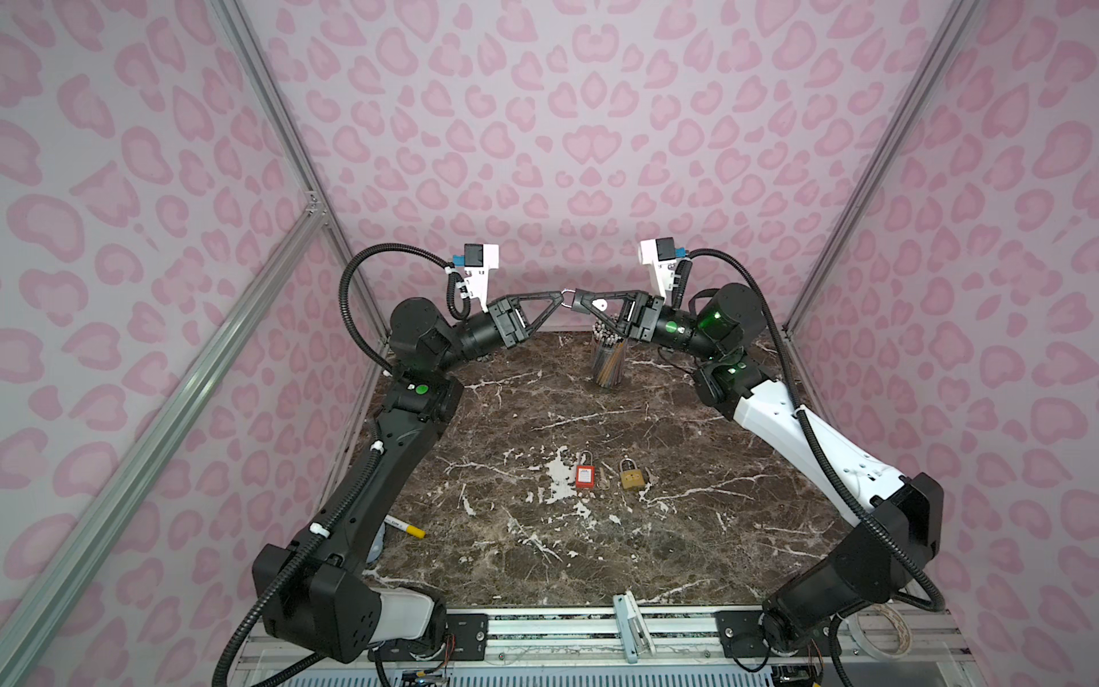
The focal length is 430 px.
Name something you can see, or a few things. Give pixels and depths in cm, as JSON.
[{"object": "brass padlock", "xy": [632, 477], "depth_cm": 92.9}, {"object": "red safety padlock", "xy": [586, 476], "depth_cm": 92.5}, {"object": "aluminium base rail", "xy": [572, 646], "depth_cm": 74.4}, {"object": "aluminium clamp bracket", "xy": [635, 637], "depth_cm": 72.7}]
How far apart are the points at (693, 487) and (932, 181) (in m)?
0.745
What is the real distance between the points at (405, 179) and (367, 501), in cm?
74.5
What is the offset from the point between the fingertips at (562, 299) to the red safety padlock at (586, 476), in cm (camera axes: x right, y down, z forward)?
4.9, 33.3, 32.1
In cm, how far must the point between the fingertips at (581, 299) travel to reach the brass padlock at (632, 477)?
48.6
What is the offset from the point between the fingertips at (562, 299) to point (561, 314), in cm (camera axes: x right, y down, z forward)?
-0.2, 2.1, 0.3
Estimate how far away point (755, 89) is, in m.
0.815
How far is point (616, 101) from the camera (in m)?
0.833
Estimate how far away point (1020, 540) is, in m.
0.664
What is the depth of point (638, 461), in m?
0.962
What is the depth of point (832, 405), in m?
1.109
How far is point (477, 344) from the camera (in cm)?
56.9
